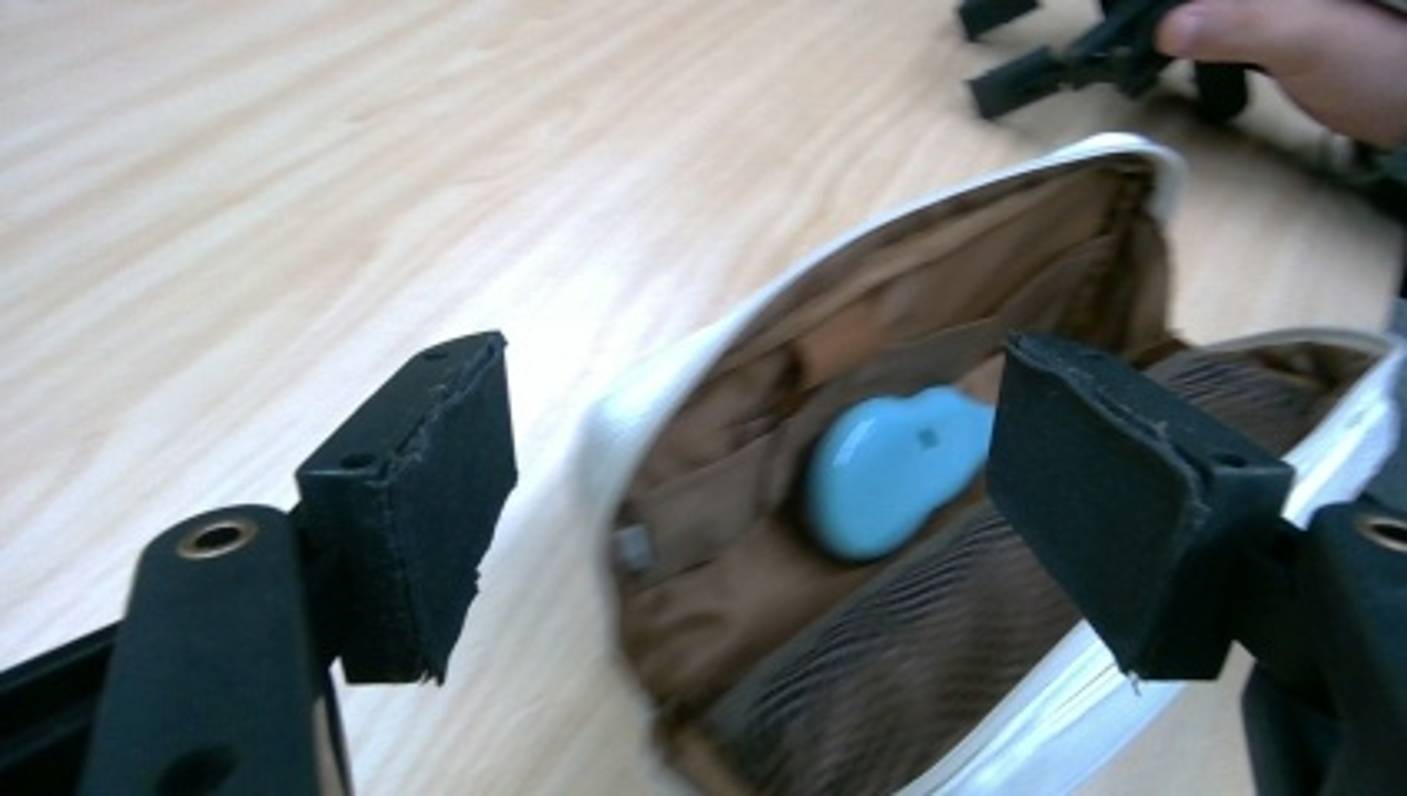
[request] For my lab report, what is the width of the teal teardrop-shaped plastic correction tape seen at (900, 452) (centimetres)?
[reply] Just about 6.3 cm.
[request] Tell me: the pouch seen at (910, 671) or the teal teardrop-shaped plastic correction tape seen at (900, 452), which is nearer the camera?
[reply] Looks like the pouch.
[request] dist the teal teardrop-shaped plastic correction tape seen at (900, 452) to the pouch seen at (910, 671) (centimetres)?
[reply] About 7.4 cm apart.
